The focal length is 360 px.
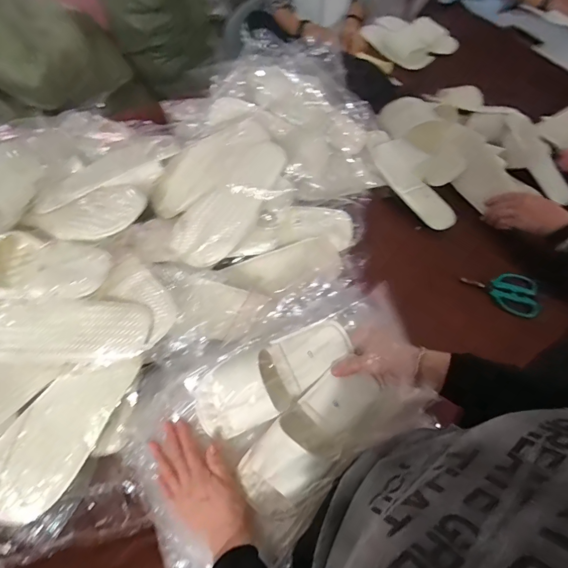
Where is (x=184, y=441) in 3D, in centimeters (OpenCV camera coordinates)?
(-13.5, 21.3, 49.5)

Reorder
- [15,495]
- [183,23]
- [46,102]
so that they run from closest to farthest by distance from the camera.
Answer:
[15,495]
[46,102]
[183,23]

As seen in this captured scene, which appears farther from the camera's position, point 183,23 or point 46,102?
point 183,23

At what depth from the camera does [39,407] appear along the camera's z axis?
480 millimetres

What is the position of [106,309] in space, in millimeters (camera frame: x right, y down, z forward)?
(-241, 34, 495)

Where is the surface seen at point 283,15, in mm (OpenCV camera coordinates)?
(-2, -864, 1147)

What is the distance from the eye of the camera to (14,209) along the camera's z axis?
54.4 centimetres

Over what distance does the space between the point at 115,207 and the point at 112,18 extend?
1593 mm

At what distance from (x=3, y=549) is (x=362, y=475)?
0.453 metres

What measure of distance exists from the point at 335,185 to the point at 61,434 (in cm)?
61.2

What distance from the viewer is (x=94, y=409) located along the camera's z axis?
0.496m

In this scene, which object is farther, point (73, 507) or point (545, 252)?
point (545, 252)

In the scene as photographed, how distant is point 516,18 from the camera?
147.4 centimetres

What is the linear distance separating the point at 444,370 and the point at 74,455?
19.20 inches

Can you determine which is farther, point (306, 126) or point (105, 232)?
point (306, 126)

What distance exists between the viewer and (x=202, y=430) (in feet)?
1.640

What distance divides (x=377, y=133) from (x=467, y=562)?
0.737m

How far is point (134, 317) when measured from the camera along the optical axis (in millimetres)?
480

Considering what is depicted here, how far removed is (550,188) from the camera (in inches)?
33.05

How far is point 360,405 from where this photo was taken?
492 mm

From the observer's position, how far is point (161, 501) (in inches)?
18.84

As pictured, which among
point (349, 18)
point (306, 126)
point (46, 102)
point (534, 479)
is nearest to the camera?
point (534, 479)

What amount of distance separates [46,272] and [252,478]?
39.6 centimetres
